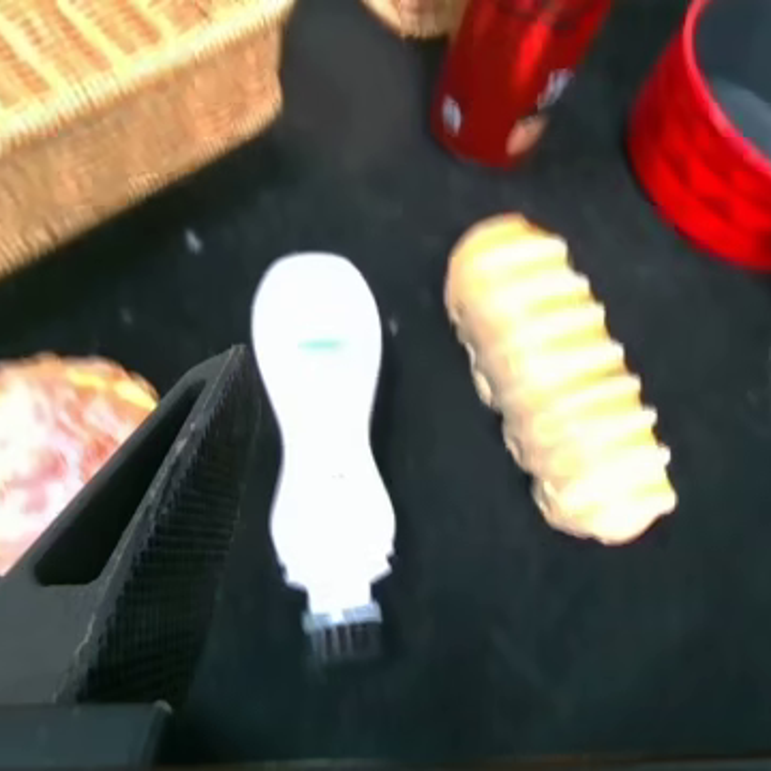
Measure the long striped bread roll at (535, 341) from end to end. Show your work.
True size ≈ 14.6 cm
Edges: (478, 226), (633, 536)
Size in pixels = √((633 - 478)² + (536 - 226)²) = 347 px
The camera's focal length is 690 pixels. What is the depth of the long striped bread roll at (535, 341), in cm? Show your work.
Distance from the camera = focal length · true size / size in pixels = 690 · 14.6 / 347 = 29.0 cm
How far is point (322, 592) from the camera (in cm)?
23.0
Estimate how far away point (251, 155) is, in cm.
31.7
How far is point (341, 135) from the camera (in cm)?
33.5
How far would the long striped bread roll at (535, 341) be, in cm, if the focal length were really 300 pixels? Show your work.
Distance from the camera = focal length · true size / size in pixels = 300 · 14.6 / 347 = 12.6 cm
